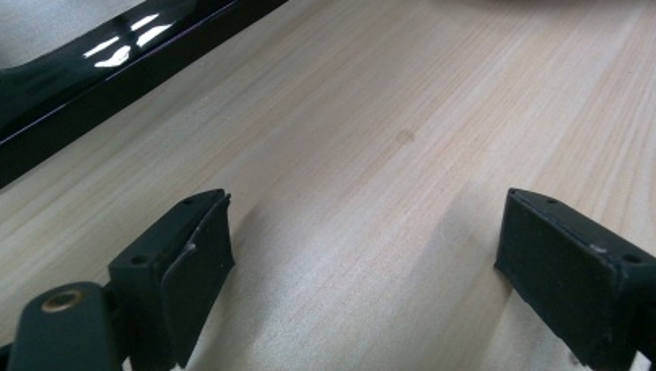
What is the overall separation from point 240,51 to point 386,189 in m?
0.084

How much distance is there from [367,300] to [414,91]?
81mm

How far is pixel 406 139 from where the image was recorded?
4.90 inches

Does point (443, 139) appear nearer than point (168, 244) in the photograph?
No

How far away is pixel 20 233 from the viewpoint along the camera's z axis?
106mm

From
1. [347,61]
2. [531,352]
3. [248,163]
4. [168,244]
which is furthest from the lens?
[347,61]

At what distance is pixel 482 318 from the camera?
9.6cm

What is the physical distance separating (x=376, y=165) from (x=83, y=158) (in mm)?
99

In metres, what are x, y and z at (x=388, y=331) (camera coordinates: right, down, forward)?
(0.016, 0.039, 0.094)

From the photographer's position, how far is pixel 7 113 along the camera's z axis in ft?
0.361

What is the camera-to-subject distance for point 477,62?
144 millimetres

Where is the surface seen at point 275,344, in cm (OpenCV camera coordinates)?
(-1.4, 4.2, 9.2)

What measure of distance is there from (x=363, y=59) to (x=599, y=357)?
0.395ft

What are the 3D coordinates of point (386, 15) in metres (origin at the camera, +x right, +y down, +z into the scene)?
(0.026, -0.076, 0.157)

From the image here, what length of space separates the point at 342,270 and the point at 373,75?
79 millimetres

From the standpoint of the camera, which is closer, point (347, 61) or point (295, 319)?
point (295, 319)

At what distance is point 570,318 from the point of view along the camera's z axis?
2.66 inches

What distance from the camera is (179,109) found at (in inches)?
5.10

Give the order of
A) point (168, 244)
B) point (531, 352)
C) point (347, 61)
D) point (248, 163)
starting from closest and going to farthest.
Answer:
point (168, 244)
point (531, 352)
point (248, 163)
point (347, 61)

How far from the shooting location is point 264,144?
0.123 m

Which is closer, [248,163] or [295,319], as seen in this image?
[295,319]

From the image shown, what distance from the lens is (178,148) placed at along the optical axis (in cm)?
12.2

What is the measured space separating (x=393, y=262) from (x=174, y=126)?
8.9 centimetres
